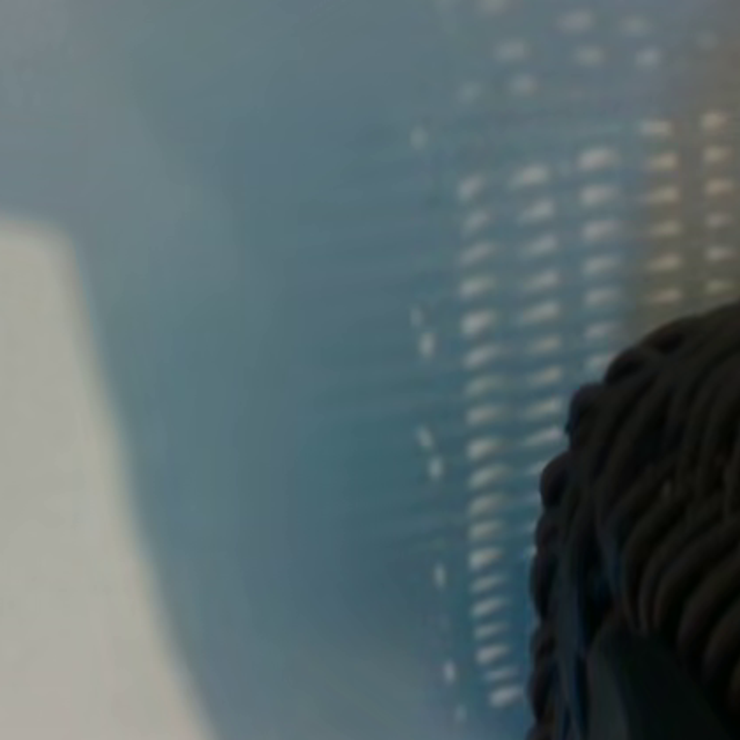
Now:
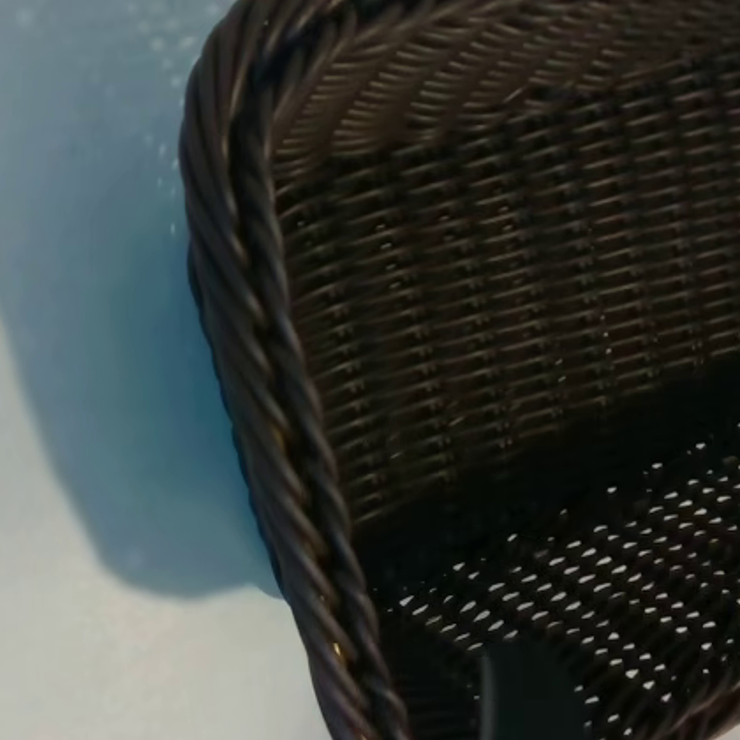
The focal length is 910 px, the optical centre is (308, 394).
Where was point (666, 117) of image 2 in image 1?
out of view
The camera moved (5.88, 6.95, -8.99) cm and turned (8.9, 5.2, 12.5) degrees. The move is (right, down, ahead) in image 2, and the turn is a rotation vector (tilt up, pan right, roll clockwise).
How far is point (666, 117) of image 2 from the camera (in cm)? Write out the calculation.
In image 1: out of view, so can't triangulate
Depth ≈ 29.7 cm
